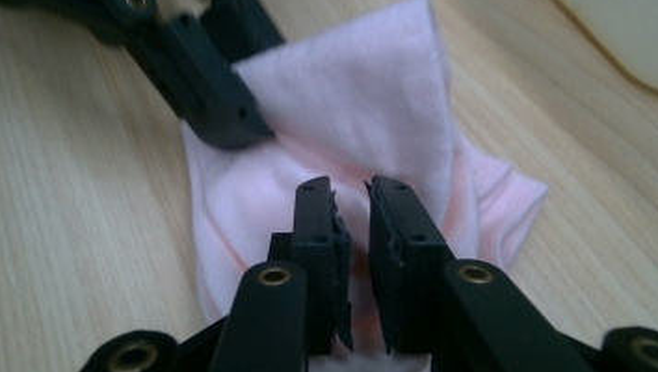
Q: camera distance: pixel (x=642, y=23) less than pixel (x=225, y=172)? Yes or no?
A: no
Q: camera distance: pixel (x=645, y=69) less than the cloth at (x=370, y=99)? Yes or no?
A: no
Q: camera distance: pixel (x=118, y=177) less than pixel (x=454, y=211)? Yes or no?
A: no
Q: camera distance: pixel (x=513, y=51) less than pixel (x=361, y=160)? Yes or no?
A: no
